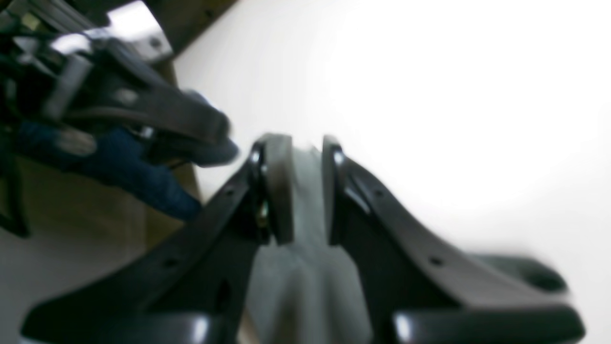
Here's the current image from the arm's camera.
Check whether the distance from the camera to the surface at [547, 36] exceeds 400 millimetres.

no

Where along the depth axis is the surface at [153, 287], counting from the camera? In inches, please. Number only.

2.0

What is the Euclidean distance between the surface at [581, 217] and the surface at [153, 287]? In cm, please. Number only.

23.4

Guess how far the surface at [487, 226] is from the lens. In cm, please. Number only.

18.2

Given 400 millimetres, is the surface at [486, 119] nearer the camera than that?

yes

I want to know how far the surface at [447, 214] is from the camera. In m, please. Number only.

0.195

